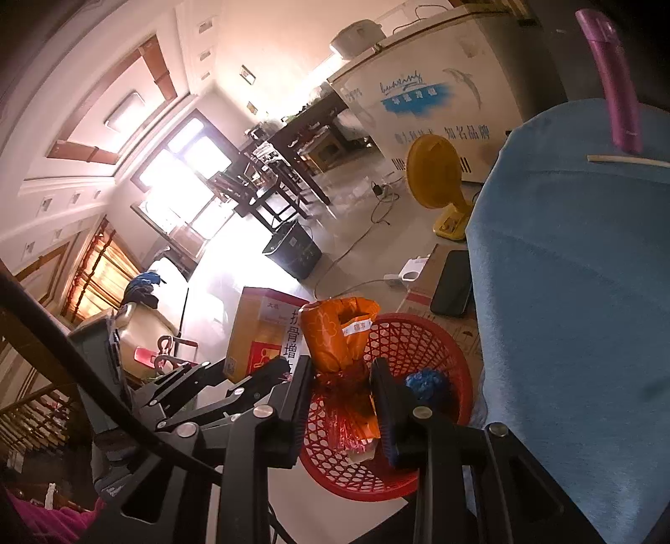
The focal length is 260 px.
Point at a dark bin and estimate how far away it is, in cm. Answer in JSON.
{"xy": [292, 248], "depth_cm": 148.5}
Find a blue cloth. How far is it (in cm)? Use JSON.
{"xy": [557, 310], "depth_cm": 14.8}
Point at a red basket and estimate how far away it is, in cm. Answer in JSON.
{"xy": [413, 344], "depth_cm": 32.4}
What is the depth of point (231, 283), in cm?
258.5
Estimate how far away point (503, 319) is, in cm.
18.1
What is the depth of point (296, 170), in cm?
193.8
